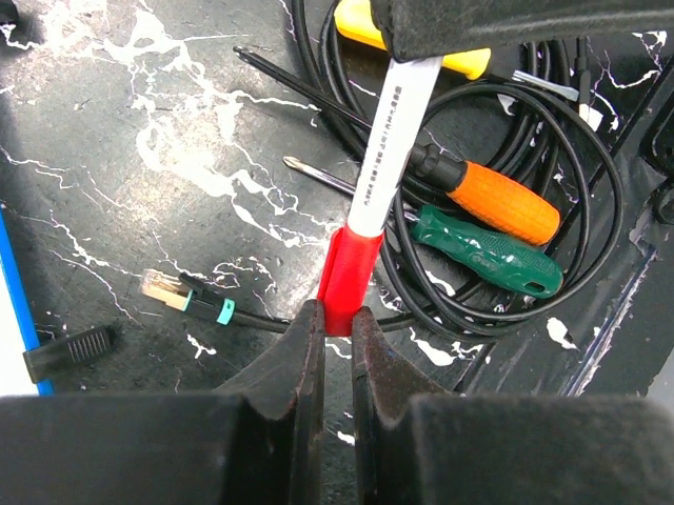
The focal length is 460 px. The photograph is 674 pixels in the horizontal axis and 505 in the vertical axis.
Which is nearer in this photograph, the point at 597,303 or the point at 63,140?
the point at 63,140

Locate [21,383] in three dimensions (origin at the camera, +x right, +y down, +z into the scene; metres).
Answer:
(-0.123, 0.051, 0.177)

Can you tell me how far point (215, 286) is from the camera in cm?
22.5

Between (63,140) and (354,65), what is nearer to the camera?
(63,140)

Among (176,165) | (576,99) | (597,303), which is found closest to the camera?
(176,165)

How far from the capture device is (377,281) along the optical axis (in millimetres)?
248

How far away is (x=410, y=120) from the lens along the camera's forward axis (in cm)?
9.8

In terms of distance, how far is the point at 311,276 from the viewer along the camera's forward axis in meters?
0.238

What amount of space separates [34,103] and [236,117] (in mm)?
88

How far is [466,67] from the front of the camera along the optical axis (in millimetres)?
238

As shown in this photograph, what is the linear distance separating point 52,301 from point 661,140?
366 mm

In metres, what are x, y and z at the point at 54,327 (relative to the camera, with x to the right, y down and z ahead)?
(-0.129, 0.034, 0.207)

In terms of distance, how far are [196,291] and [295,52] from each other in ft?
0.428

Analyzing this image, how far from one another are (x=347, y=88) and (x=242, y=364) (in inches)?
5.90

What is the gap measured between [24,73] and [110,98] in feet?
0.116

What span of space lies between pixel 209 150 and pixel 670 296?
31.2 centimetres

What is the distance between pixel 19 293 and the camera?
18.3 centimetres

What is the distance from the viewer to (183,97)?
220 millimetres

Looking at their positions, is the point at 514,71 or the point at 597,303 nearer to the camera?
the point at 514,71

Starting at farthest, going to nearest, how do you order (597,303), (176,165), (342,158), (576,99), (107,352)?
1. (597,303)
2. (576,99)
3. (342,158)
4. (176,165)
5. (107,352)

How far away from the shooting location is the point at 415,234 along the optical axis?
0.773 ft

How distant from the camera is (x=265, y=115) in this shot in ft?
0.755

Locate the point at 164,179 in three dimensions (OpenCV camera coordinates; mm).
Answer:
(-82, -35, 218)
